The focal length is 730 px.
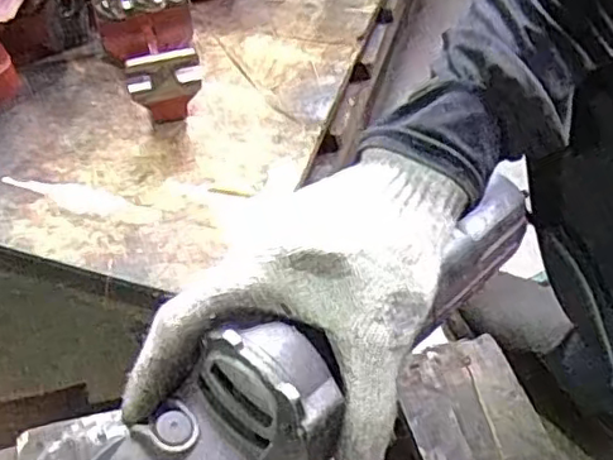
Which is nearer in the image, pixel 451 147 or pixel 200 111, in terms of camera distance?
pixel 451 147

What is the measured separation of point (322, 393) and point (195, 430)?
0.175 feet

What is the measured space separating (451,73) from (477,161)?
0.043 m

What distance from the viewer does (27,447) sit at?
1.864 ft

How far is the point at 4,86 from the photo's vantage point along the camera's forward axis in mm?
769

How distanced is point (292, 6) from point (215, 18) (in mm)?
96

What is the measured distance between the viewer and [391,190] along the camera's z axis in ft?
1.054

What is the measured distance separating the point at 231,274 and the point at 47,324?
527 millimetres

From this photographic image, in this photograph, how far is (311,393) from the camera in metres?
0.296

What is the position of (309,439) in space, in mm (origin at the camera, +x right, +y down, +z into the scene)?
(1, 83, 293)

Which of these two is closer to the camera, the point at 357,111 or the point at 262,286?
the point at 262,286

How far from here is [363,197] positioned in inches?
12.96

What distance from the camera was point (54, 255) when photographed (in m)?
0.632

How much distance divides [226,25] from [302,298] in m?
0.618

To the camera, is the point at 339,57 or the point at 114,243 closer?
the point at 114,243

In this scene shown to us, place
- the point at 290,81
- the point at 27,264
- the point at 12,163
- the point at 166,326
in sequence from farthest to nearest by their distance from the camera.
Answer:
the point at 290,81 > the point at 12,163 > the point at 27,264 > the point at 166,326

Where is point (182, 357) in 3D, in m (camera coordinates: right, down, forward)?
(-0.052, 0.053, 0.305)

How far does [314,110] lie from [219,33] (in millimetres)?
177

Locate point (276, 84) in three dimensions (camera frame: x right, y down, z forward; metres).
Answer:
(-0.033, -0.158, 0.788)

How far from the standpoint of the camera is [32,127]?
74.2cm

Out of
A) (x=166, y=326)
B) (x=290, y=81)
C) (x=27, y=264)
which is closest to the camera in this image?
(x=166, y=326)

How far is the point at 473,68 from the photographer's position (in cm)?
32.7

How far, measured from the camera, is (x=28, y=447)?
1.867ft
